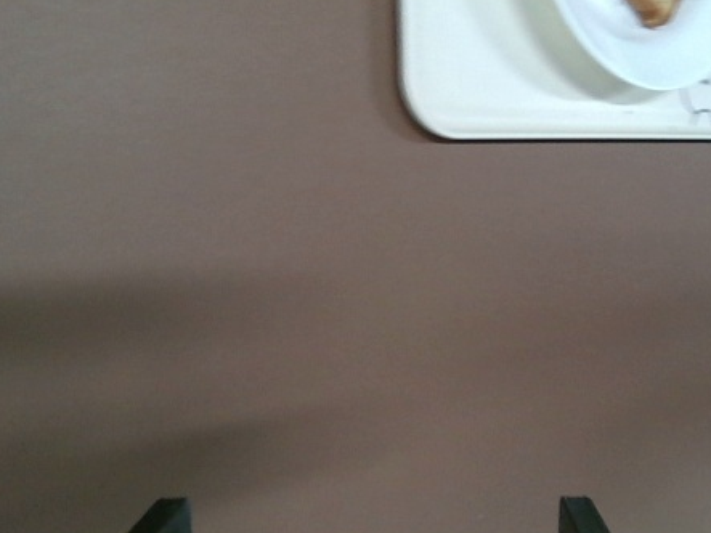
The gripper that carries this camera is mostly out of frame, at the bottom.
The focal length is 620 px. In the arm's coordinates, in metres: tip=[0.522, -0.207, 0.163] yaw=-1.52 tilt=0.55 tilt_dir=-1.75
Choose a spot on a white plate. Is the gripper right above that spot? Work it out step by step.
White plate: at (673, 55)
Going straight down, the gripper lands at: (220, 346)
Offset right in the picture ≈ 0.323 m
Offset up in the picture ≈ 0.152 m
Picture right, in the arm's axes = (cos(yaw), sin(yaw)) = (cos(-1.52), sin(-1.52)) = (0.051, -0.999)
Picture up, in the arm's axes = (-sin(yaw), cos(yaw)) = (0.999, 0.051)
Move = offset right * picture right + offset up * picture up = 0.323 * (0.051, -0.999) + 0.152 * (0.999, 0.051) = (0.168, -0.315) m
Target = tip + move = (0.522, -0.207) + (0.168, -0.315) = (0.690, -0.522) m
Length of the move = sqrt(0.168^2 + (-0.315)^2) = 0.357 m
Lined up (within 0.02 m)? 0.357 >= 0.02, so no
